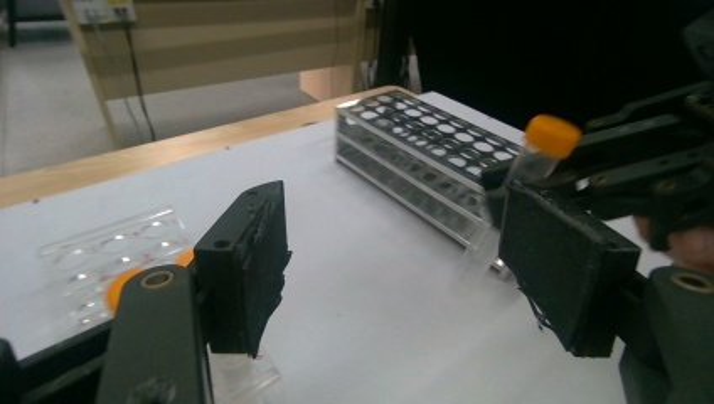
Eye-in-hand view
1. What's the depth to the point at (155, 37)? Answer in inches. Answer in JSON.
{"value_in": 51.8}
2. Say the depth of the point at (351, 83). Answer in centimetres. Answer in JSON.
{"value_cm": 186.8}
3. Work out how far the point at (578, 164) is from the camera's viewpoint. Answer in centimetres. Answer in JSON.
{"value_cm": 18.8}
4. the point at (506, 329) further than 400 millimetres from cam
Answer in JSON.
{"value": false}
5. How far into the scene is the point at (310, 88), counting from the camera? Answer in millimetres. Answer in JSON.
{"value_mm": 2299}
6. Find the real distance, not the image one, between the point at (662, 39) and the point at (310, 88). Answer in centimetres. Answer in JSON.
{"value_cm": 181.3}
